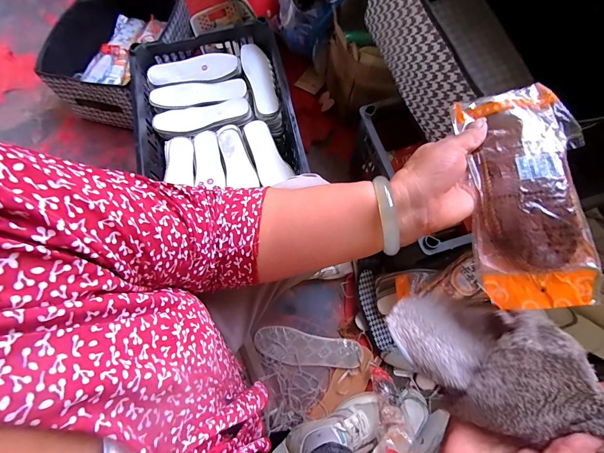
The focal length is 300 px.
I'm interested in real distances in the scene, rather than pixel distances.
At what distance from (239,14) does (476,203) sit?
108.8 cm

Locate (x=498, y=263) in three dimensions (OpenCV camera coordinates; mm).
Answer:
(178, 34, 276)

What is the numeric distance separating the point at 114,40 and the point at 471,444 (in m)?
1.389

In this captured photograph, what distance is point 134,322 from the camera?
7.76 inches

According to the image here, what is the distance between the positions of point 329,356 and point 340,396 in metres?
0.091

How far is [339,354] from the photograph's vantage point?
2.399 feet

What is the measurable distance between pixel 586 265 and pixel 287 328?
622 millimetres

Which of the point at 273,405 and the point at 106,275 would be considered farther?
the point at 273,405

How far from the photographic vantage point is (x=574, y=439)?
0.718 feet

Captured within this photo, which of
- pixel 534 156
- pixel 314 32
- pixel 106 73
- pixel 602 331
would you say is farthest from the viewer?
pixel 106 73

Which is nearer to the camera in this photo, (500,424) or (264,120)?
(500,424)

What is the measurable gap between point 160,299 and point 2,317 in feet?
0.330

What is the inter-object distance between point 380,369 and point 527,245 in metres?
0.548

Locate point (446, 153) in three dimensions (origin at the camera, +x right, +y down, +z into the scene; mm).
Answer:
(126, -64, 266)

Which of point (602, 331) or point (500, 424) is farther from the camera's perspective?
point (602, 331)

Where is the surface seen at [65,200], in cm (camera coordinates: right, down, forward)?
(-14.0, -1.5, 17.1)

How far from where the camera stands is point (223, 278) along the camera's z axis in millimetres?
307

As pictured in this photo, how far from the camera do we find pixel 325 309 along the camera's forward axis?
77.3 centimetres

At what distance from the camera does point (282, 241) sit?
0.280 m

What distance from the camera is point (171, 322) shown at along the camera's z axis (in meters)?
0.225

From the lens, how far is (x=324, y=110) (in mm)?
949

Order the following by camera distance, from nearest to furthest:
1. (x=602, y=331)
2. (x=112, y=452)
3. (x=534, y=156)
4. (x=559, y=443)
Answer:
(x=112, y=452), (x=559, y=443), (x=534, y=156), (x=602, y=331)

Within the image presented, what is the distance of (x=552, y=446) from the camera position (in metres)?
0.225
